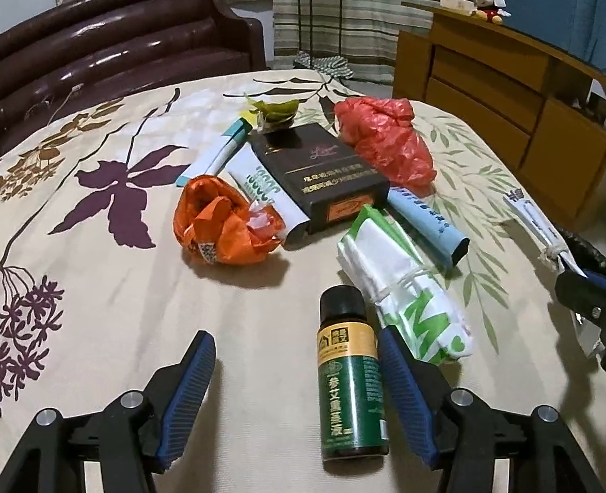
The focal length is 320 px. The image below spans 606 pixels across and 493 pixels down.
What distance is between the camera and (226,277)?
157mm

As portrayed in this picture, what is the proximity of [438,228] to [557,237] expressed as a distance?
7.8cm

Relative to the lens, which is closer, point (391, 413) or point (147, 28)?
point (391, 413)

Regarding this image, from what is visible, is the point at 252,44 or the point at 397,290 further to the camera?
the point at 252,44

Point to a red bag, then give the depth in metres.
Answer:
[386,142], 0.197 metres

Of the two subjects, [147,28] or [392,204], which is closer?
[392,204]

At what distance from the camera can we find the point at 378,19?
1.704 m

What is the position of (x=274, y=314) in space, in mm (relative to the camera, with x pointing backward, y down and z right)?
(-142, 31, -13)

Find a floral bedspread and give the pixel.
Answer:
[32, 230]

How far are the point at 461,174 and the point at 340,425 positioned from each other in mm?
207

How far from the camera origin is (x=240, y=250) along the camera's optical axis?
0.143 meters

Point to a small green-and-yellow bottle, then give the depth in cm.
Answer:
[349,375], 10.1 cm

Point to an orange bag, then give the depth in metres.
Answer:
(223,225), 0.145 metres

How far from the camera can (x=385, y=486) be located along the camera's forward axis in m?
0.088

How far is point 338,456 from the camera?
0.286ft

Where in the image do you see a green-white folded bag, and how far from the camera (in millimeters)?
[404, 282], 126 millimeters

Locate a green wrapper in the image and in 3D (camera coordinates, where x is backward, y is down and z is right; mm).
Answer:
[275,111], at (-199, -90, -18)

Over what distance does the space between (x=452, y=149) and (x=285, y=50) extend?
2.220 meters

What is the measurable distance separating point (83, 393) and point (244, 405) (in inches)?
3.06

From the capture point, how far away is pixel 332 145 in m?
0.205

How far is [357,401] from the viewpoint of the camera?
0.095 metres

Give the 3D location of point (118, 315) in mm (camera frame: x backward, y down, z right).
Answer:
(-138, 34, -93)

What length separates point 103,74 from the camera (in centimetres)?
140.9
